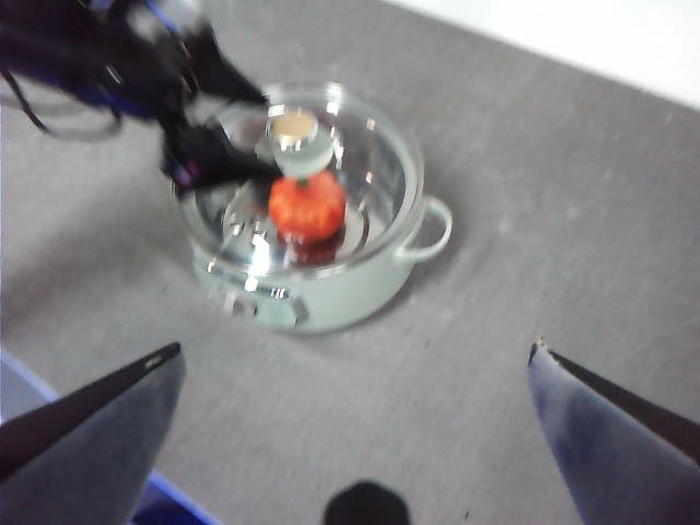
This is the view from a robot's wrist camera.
Depth reading at the small orange pumpkin seen at [306, 208]?
1: 10 centimeters 2: 50 centimeters 3: 23 centimeters
2
Distance of point [685, 273] from the lens?
1: 57 centimeters 2: 38 centimeters
1
Can you tell if point [282, 251] is closer to the camera than point [96, 68]?
1: No 2: Yes
1
Which has the larger depth value, point [54, 370] or point [116, 240]?
1: point [116, 240] 2: point [54, 370]
1
